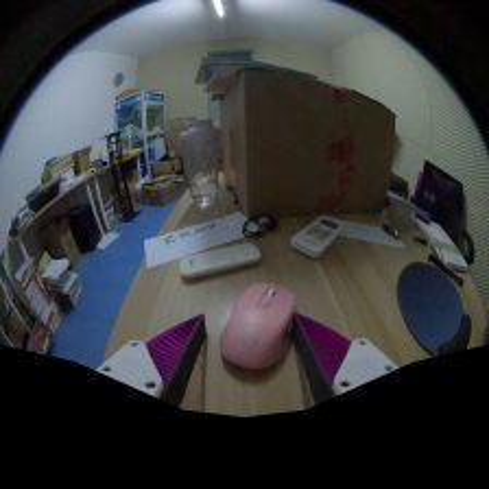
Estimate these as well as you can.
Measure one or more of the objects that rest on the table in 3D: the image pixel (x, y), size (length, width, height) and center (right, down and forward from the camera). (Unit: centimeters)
pink computer mouse: [256, 330]; [7.6, 5.4, 5.2]; [1.4, 8.3, 16.6] cm

